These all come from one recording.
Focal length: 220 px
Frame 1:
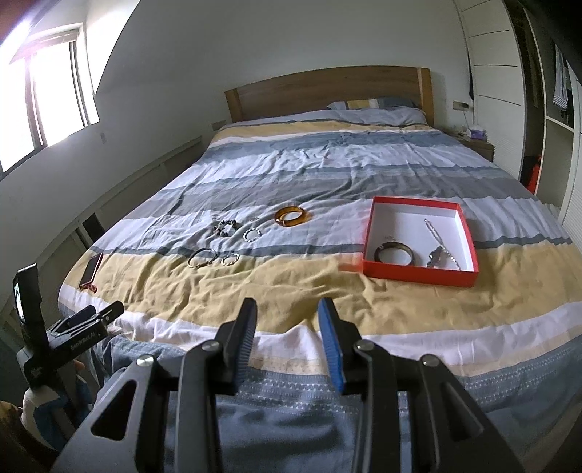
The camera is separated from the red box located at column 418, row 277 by 12 inches.
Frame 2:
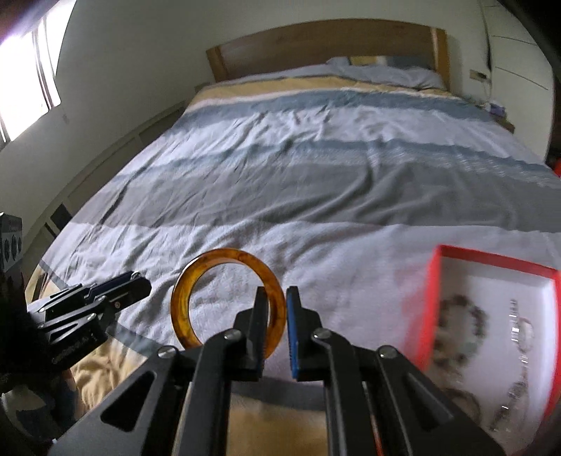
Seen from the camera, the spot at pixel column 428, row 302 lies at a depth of 6 inches.
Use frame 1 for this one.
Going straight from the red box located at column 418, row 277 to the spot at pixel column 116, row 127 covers 76 inches.
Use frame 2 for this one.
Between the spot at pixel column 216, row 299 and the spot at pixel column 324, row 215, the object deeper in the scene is the spot at pixel column 324, row 215.
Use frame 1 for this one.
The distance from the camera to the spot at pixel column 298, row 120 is 58 inches.
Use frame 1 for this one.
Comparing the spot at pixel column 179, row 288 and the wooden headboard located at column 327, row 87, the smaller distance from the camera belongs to the spot at pixel column 179, row 288.
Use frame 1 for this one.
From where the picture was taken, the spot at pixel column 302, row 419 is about 8 inches away.
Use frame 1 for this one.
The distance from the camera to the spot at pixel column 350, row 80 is 56 inches.
